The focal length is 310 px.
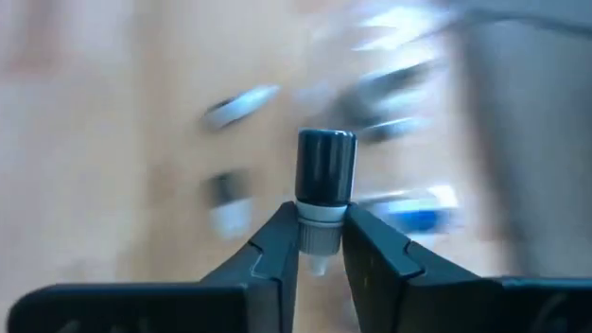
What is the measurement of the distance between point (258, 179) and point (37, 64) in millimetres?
170

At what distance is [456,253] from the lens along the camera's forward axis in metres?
0.30

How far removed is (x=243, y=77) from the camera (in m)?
0.26

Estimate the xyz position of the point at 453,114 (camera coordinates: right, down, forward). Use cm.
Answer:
(17.3, -5.7, 33.6)

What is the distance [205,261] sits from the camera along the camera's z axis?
0.22 metres

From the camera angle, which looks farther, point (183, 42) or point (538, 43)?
point (538, 43)

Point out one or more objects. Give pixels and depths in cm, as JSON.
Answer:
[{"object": "small dark food coloring bottle", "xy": [325, 173], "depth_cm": 9.2}]

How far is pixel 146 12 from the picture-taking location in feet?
0.79

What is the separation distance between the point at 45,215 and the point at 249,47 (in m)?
0.19

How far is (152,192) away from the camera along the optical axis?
21.7 cm

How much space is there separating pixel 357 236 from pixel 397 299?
23 mm

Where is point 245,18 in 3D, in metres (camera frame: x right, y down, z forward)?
(-0.044, -0.130, 0.270)

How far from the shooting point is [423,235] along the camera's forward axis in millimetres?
291

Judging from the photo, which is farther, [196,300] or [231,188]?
[231,188]

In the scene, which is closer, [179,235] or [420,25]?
[179,235]

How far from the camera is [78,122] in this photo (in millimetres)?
210

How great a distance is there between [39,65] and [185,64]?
95mm

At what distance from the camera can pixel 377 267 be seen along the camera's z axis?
0.230 feet
